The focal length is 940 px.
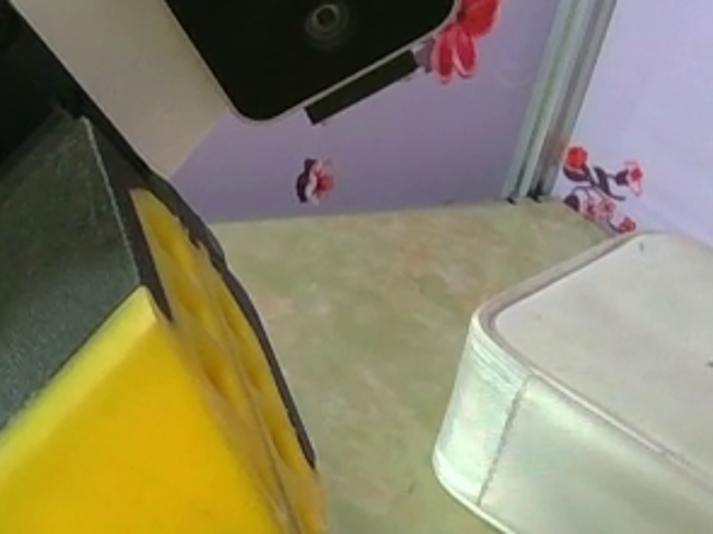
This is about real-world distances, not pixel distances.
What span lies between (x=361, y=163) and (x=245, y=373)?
2.507ft

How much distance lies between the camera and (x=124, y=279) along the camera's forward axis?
4.15 inches

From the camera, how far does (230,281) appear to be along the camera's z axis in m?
0.156

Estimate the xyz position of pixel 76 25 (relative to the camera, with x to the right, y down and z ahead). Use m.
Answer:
(-0.047, -0.040, 0.157)

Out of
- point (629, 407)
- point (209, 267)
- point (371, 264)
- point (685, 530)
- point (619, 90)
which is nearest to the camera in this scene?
point (209, 267)

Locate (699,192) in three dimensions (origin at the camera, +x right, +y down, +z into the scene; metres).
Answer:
(0.277, -0.059, 0.809)

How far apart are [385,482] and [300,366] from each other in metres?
0.109

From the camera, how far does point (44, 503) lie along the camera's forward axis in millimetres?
97

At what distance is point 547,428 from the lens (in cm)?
44.8

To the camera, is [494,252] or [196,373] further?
[494,252]

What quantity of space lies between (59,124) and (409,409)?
451mm

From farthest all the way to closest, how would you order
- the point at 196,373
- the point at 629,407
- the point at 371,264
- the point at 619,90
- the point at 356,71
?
the point at 619,90 > the point at 371,264 > the point at 629,407 > the point at 356,71 > the point at 196,373

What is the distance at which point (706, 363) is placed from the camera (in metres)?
0.489

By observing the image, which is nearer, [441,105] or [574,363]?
[574,363]

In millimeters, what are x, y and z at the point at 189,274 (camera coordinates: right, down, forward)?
(-23, 1, 128)

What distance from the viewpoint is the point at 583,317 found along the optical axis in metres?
0.508

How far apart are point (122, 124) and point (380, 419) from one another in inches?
15.85

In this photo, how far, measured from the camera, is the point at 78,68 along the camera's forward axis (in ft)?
0.529

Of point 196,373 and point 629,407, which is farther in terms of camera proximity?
point 629,407

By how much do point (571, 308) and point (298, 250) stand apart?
259 millimetres

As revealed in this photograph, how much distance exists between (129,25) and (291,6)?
2.9cm

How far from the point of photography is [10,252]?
0.381 ft

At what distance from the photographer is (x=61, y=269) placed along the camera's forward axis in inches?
4.36
